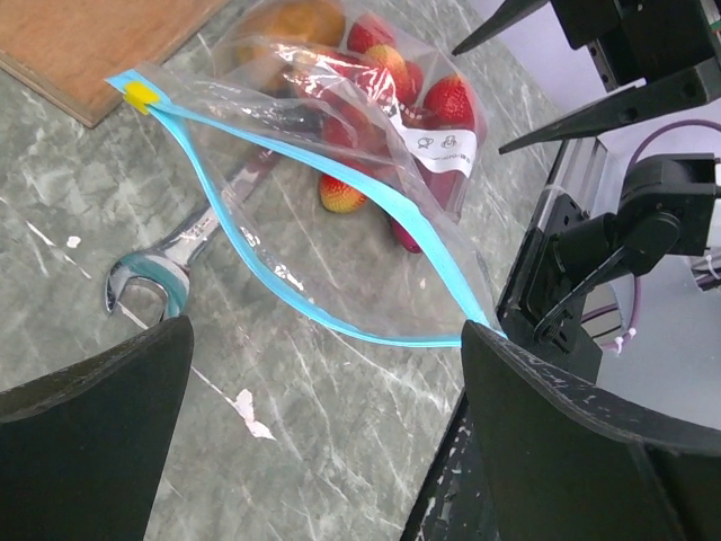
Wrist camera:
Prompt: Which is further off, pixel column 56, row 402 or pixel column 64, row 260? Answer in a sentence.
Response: That's pixel column 64, row 260.

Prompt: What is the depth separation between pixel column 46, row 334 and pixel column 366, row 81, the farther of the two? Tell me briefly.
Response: Close to 8.1 centimeters.

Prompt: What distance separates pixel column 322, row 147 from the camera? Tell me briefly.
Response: Approximately 22.7 centimeters.

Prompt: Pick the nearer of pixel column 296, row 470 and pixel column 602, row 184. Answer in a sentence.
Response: Pixel column 296, row 470 is nearer.

